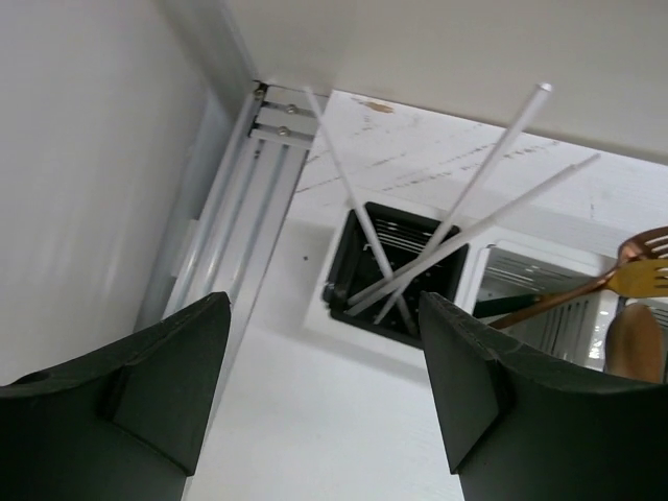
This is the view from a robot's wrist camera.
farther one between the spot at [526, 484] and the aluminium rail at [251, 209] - The aluminium rail at [251, 209]
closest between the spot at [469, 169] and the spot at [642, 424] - The spot at [642, 424]
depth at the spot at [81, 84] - 0.324m
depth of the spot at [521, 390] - 0.067m
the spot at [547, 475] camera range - 0.063m
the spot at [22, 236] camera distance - 0.301m
